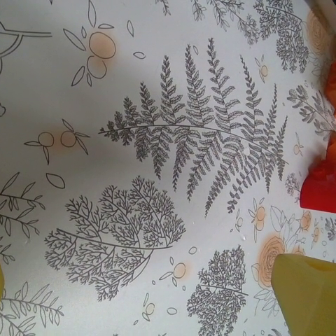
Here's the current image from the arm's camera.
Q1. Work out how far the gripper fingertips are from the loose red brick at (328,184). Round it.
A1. 20 cm from the fingertips.

